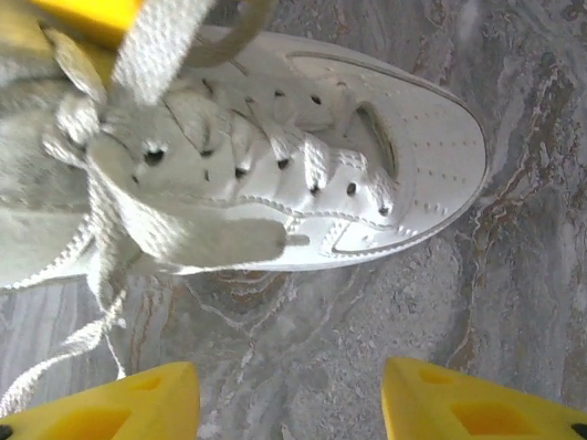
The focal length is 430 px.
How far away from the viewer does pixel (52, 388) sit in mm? about 153 millimetres
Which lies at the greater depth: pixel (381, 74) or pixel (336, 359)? pixel (336, 359)
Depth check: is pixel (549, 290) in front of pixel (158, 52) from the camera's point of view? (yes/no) no
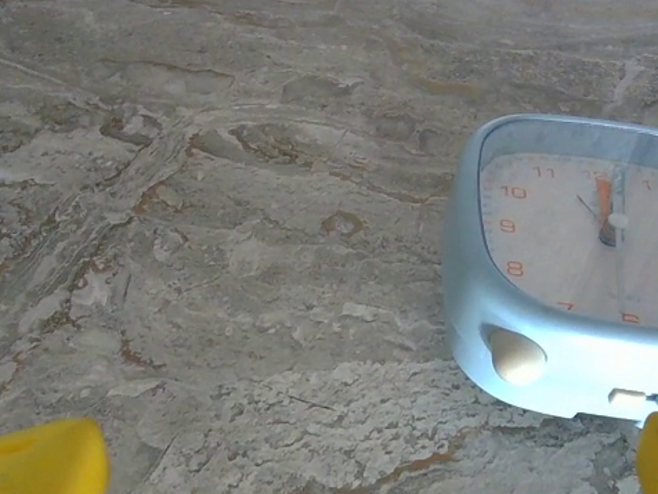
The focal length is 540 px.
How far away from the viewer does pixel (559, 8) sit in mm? about 279 millimetres
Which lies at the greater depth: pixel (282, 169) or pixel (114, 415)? pixel (282, 169)
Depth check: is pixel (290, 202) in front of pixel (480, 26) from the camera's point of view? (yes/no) yes
